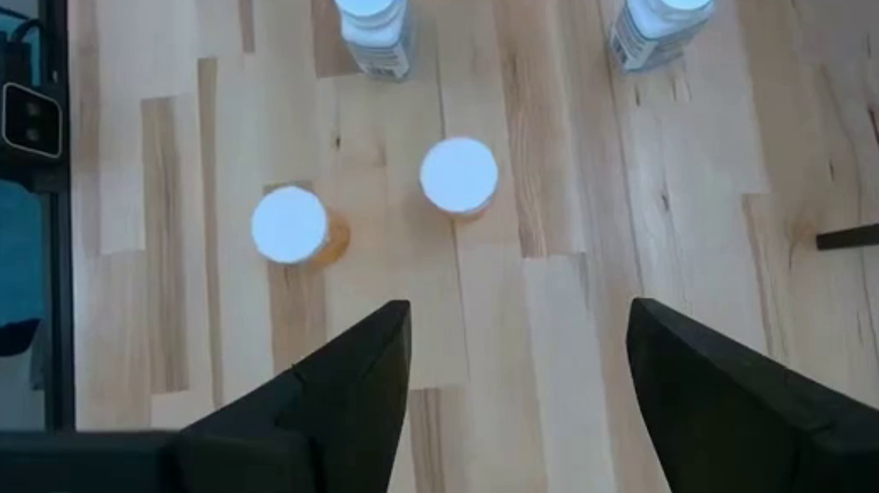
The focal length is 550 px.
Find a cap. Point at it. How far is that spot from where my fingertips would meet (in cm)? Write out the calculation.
Where the fingertips would meet: at (523, 325), depth ≈ 10.9 cm
Cap: at (288, 221), depth ≈ 32.0 cm
Forward = object depth - fingertip depth = 32.0 - 10.9 = 21.1 cm
Right of the fingertips ≈ -11.7 cm
Down from the fingertips ≈ -2.5 cm
Distance = √(forward² + right² + down²) = √(21.1² + (-11.7)² + (-2.5)²) = 24.3 cm
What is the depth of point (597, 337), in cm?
37.1
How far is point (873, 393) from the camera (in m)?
0.360
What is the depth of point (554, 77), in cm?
39.3
